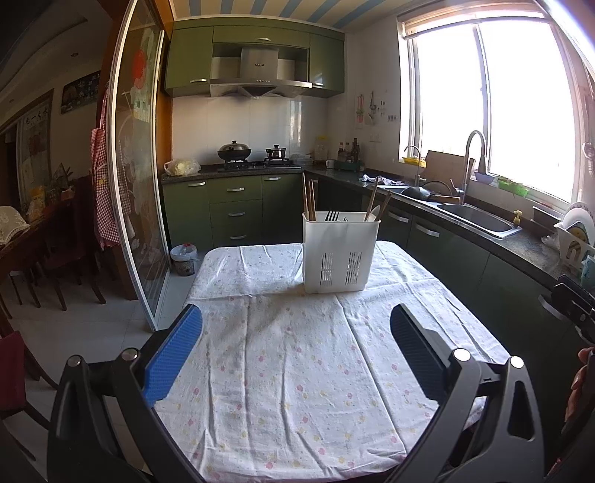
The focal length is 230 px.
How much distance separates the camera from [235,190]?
189.7 cm

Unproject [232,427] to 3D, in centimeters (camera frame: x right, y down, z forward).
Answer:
(-7.6, 22.1, 20.1)

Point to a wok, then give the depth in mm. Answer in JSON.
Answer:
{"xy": [234, 152], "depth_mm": 1916}

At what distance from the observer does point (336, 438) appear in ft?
0.632

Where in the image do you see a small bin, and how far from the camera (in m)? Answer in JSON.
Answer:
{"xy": [184, 259], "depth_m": 1.735}

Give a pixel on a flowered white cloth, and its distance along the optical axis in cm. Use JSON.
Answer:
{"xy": [297, 371], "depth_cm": 29.1}

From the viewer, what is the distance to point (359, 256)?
43.7 cm

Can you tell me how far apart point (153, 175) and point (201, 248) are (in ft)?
2.661

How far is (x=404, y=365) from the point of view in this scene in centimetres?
28.8

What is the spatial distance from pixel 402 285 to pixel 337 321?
199 mm

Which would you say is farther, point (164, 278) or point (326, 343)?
point (164, 278)

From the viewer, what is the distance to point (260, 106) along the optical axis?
2.140m

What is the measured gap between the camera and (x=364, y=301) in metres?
0.438

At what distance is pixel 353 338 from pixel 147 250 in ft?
4.737

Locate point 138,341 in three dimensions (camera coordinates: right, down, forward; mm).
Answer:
(-961, 597, 1060)

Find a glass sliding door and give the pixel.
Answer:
[141,185]

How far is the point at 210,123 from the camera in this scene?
6.681ft

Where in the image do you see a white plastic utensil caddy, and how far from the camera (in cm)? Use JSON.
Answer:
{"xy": [339, 253], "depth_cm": 42.9}

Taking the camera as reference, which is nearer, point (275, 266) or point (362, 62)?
point (275, 266)

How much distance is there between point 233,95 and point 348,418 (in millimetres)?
2607

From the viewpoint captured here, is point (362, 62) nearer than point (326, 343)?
No

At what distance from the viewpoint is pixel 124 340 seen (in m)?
1.031
